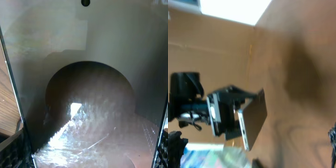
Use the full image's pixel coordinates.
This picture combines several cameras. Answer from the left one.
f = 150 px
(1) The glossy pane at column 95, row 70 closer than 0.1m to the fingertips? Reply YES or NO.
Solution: YES.
